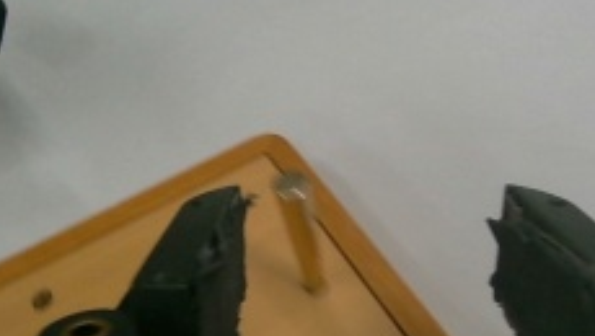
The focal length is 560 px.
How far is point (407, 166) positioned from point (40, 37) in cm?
19.0

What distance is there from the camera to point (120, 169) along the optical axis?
21.7cm

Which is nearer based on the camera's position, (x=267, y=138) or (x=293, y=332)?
(x=293, y=332)

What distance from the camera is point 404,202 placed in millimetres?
190

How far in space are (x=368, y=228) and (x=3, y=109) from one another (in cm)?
16.8

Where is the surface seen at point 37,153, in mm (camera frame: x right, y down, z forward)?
(-103, -5, 228)

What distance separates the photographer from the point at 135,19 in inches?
10.99

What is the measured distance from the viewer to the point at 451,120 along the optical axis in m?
0.211

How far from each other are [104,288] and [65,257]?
2.0 cm

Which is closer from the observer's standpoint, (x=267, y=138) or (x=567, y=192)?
(x=567, y=192)

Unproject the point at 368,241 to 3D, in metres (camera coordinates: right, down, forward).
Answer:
(0.022, 0.023, 0.175)

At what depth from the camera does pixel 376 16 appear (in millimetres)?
258

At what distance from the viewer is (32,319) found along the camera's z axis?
16.2 cm

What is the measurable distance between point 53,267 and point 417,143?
0.425 ft

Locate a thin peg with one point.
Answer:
[303,239]

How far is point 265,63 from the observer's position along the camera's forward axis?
247 millimetres

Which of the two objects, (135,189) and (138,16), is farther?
(138,16)

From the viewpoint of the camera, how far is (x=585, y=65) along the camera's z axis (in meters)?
0.221
